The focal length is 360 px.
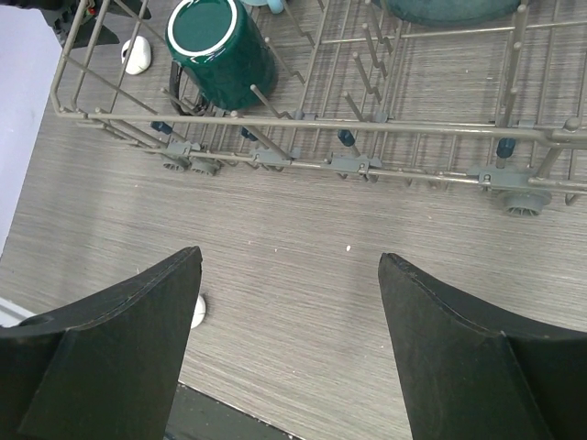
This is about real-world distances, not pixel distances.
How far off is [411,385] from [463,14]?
306 millimetres

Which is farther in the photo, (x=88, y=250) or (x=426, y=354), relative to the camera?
(x=88, y=250)

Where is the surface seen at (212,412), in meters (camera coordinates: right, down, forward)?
(-0.089, 0.209, 0.385)

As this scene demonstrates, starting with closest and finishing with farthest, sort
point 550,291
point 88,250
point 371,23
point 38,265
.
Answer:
point 550,291, point 371,23, point 88,250, point 38,265

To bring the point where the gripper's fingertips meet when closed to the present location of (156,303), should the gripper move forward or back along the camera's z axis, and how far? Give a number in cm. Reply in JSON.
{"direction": "back", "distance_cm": 4.5}

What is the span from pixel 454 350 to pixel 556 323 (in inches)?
10.38

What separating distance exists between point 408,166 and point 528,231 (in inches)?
4.56

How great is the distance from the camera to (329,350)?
0.346 m

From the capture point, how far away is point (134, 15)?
42.9cm

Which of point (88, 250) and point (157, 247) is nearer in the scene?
point (157, 247)

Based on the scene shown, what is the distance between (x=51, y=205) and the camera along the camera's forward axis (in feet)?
1.842

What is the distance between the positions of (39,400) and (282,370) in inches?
12.85

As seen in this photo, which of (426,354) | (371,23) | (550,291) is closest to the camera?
(426,354)

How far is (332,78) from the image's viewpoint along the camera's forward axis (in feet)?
1.266

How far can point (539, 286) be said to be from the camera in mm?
286

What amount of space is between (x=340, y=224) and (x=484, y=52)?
0.210 m

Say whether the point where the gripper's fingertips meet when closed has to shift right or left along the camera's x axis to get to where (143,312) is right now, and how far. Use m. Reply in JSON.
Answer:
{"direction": "left", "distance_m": 0.038}

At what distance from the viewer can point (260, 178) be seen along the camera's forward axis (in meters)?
0.411

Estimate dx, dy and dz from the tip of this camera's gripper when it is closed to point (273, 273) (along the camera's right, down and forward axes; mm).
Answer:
(-20, 40, 235)

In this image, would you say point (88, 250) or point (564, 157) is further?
point (88, 250)

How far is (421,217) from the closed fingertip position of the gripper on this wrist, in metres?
0.220

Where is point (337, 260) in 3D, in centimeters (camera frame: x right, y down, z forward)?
(4.2, 4.1, 35.9)

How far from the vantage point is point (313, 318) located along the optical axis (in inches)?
14.09

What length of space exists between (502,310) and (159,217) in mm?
442

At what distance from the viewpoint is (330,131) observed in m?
0.385

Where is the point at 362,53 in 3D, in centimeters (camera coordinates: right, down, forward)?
(7.3, -17.9, 38.5)

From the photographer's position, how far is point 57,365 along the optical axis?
6.1 centimetres
